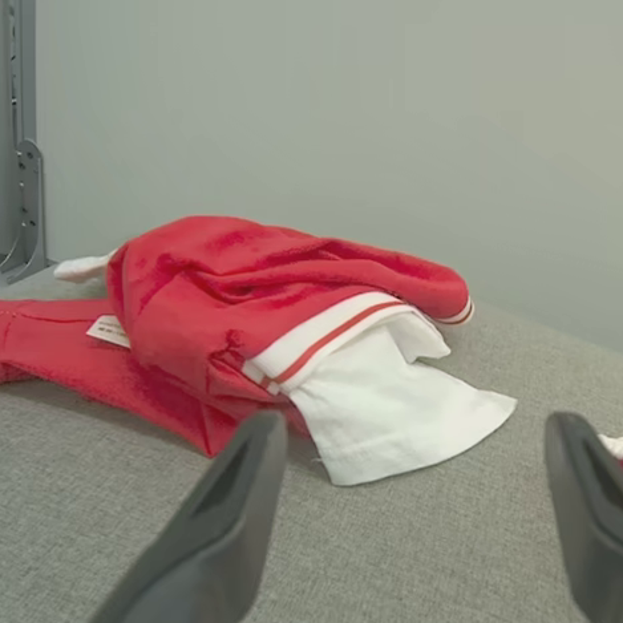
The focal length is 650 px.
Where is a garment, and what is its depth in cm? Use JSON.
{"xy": [267, 316], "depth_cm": 26.8}
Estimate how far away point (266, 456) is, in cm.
9.5
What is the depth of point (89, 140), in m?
0.815
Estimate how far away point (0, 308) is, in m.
0.302
